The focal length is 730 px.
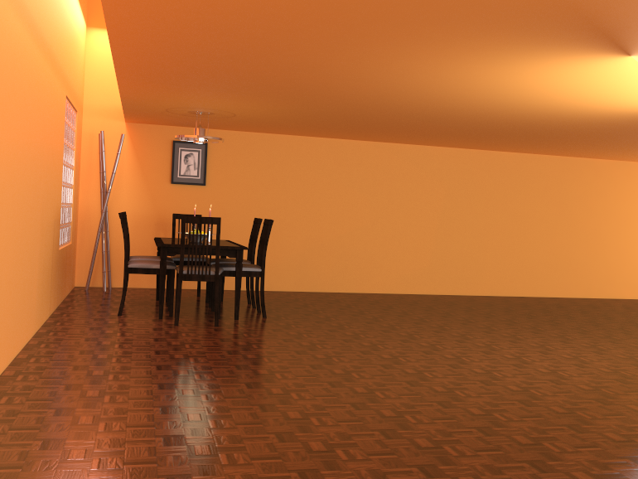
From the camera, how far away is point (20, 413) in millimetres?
2970

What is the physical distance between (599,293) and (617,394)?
555 centimetres

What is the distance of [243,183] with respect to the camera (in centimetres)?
794

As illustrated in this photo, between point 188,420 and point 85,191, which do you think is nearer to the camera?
point 188,420

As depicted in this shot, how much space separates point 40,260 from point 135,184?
2.92 metres

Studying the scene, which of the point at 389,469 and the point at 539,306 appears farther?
the point at 539,306

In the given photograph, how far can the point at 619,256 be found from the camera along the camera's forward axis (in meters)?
9.06

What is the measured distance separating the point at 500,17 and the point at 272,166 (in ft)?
16.8

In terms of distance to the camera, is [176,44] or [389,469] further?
[176,44]

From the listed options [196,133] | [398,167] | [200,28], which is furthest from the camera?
[398,167]

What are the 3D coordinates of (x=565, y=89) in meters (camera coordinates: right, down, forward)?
(1.54, -0.94, 4.54)

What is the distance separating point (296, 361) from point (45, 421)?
5.46 feet

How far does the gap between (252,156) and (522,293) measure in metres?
3.62

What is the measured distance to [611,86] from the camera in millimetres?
4380

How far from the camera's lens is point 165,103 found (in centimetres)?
608

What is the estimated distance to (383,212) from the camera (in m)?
8.32

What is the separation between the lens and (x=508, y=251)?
8712 mm

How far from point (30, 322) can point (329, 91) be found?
2.46 meters

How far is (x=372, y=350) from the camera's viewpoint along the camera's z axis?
15.5ft

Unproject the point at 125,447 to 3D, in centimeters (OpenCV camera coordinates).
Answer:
(-68, 73, 261)

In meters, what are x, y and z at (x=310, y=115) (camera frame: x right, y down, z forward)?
(-0.08, -1.08, 6.37)

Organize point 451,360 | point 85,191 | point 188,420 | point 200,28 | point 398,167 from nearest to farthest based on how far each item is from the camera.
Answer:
point 188,420
point 200,28
point 451,360
point 85,191
point 398,167

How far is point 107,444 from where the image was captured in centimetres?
264
